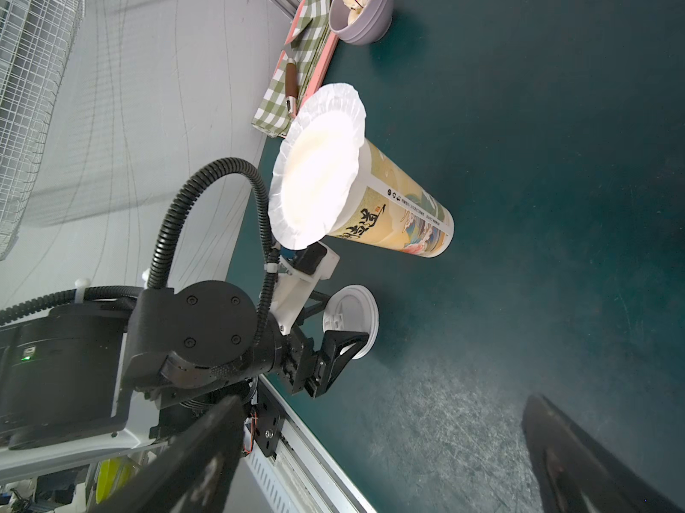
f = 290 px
Could you estimate how far point (x=627, y=120) is from the camera?
(a) 14 cm (b) 8 cm (c) 22 cm
-> (c)
Tell me the distance from the viewpoint to the upright milk tea cup at pixel (x=402, y=217).
(a) 14 cm (b) 40 cm (c) 24 cm (d) 68 cm
-> (c)
quick check: the leak-proof paper at pixel (x=318, y=165) or point (x=546, y=163) closer to cam?
(a) point (x=546, y=163) (b) the leak-proof paper at pixel (x=318, y=165)
-> (b)
Could you estimate how much farther point (x=101, y=140) is from the camera than point (x=498, y=116)?
(a) 21 cm (b) 45 cm (c) 66 cm (d) 30 cm
-> (d)
How much larger is the depth of point (x=377, y=378) than that of point (x=325, y=154)?
(a) 13 cm (b) 7 cm
-> (a)
What's the camera depth reading for point (x=64, y=349)?
(a) 4 cm (b) 21 cm (c) 2 cm (d) 9 cm
-> (b)
